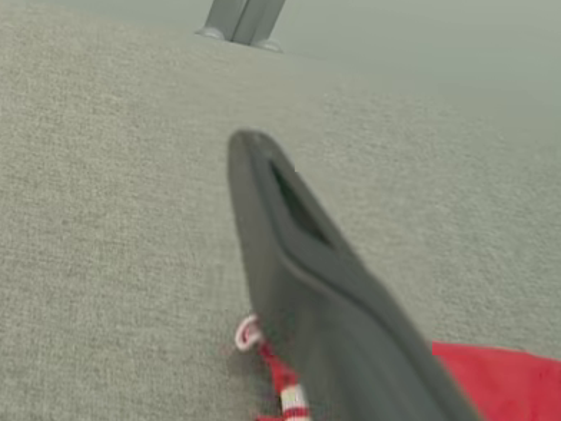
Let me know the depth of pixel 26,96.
About 31.6 centimetres.
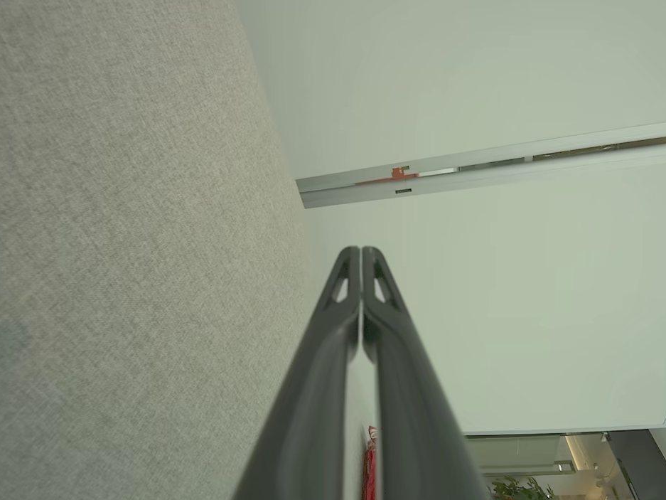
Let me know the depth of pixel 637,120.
About 56.7 centimetres.
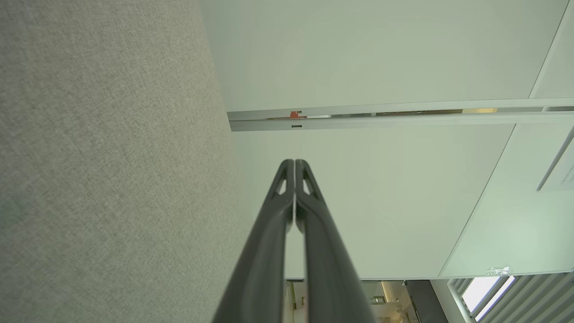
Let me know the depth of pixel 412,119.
About 68.1 centimetres.
